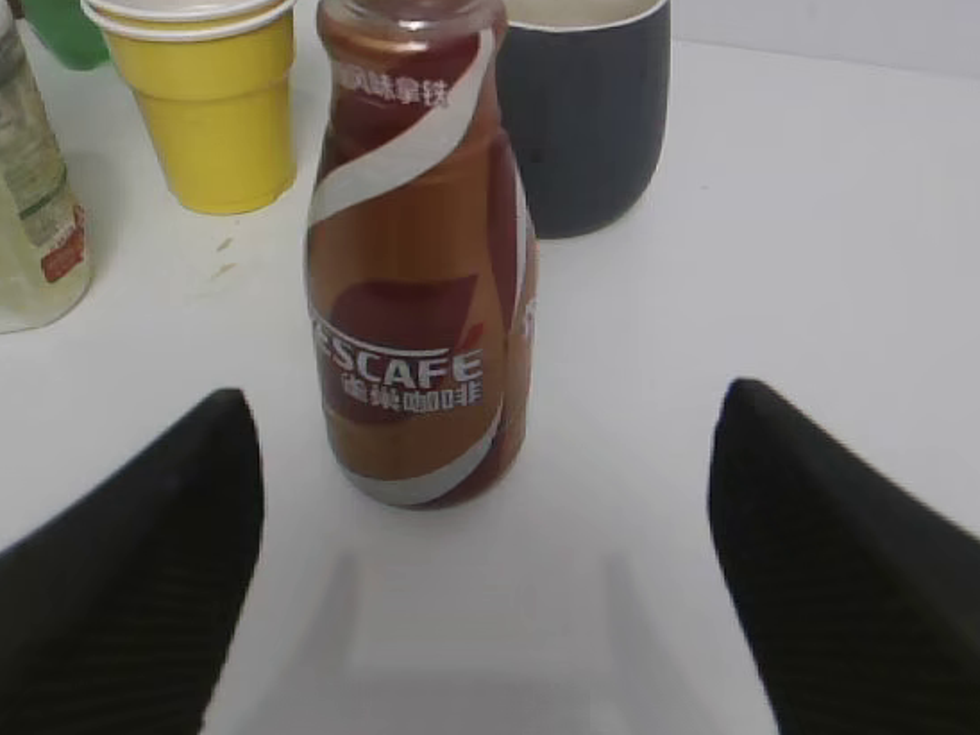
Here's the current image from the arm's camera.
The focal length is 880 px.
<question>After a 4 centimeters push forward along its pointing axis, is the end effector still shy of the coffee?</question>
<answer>Yes.</answer>
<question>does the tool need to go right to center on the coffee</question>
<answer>No.</answer>
